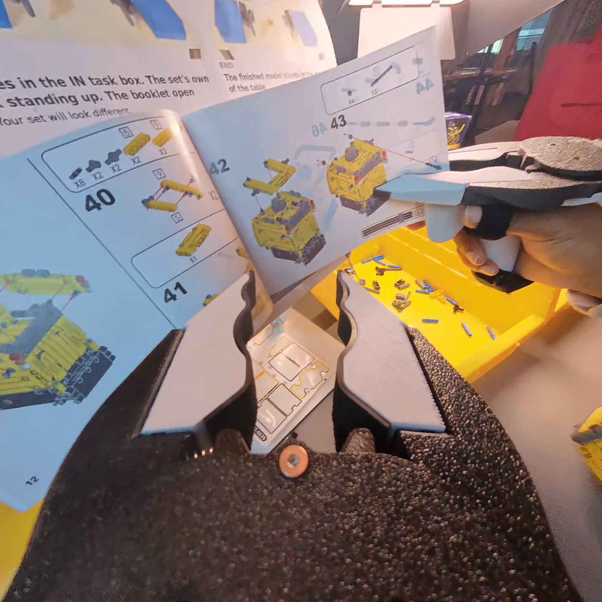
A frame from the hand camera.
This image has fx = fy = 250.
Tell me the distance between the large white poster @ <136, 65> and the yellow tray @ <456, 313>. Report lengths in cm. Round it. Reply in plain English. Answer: Straight line: 45 centimeters.
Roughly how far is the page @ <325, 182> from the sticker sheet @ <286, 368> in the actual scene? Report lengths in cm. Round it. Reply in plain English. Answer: I get 23 centimeters.
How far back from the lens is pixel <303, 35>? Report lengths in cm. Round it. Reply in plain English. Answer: 22 centimeters, roughly.
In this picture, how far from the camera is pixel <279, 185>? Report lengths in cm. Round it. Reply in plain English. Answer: 18 centimeters, roughly.
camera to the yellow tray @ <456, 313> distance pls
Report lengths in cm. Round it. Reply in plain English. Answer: Somewhere near 40 centimeters.
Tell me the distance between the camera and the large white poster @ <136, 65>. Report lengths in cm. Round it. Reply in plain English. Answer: Roughly 14 centimeters from the viewpoint.
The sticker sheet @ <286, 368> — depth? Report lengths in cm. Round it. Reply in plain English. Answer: 33 centimeters, roughly.
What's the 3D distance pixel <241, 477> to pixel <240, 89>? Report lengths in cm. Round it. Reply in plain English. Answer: ~23 centimeters
